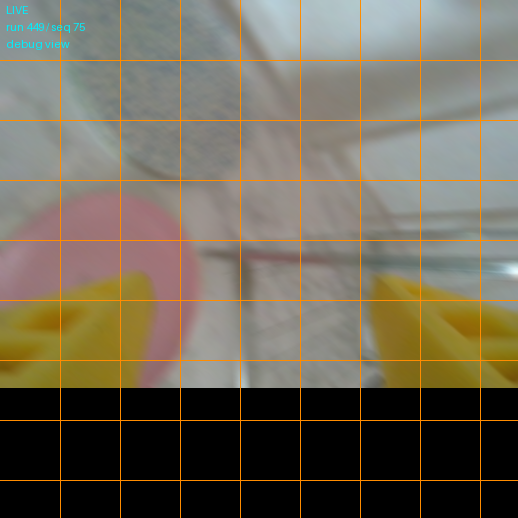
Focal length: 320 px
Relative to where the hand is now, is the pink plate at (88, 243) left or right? left
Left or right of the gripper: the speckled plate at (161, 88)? left
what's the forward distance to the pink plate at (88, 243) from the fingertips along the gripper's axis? 17.3 cm
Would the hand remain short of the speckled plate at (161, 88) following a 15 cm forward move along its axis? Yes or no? yes
